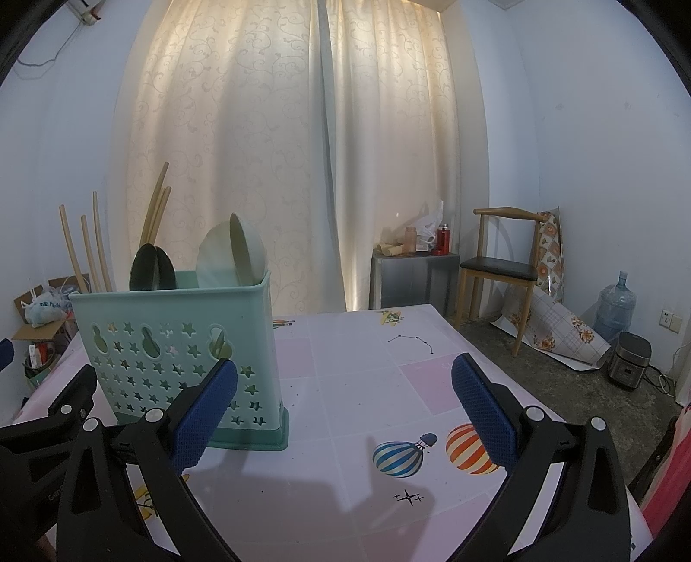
**What's the distance to pixel (483,143) from the camera position?
A: 132.6 centimeters B: 234.5 centimeters**
A: 132.6 centimeters

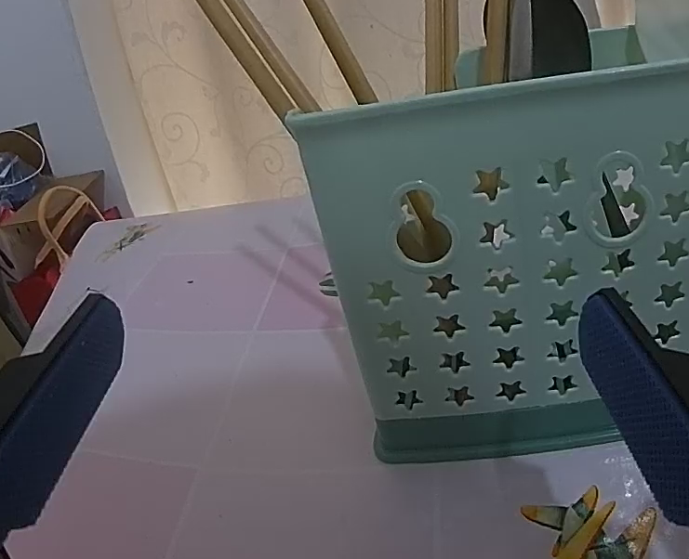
**What's the distance to pixel (78,375) from the camera position?
A: 25.7 centimeters B: 42.3 centimeters C: 9.5 centimeters D: 15.6 centimeters**
C: 9.5 centimeters

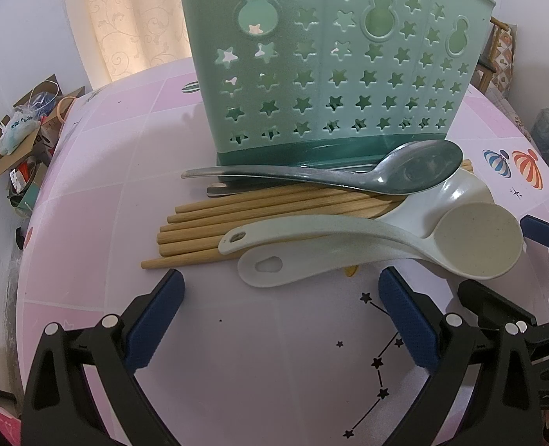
**What's the distance to pixel (115,182) from the camera position?
A: 4.7 centimeters B: 14.1 centimeters C: 24.5 centimeters D: 8.2 centimeters**
B: 14.1 centimeters

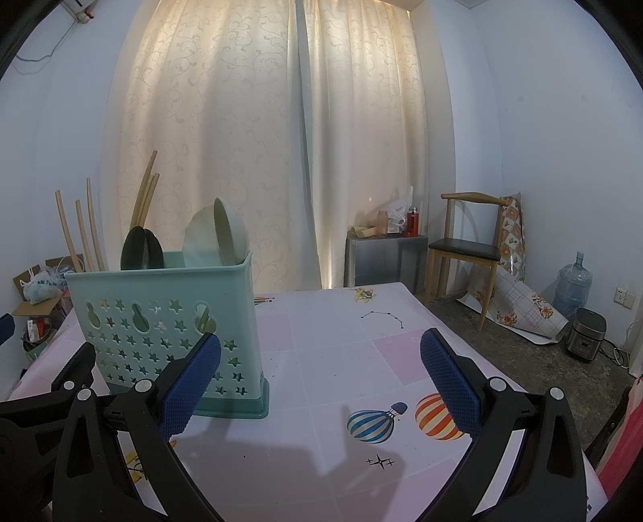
**What's the distance to pixel (346,72) from the camera position?
A: 940.3 centimeters B: 243.2 centimeters C: 123.7 centimeters D: 478.2 centimeters**
C: 123.7 centimeters

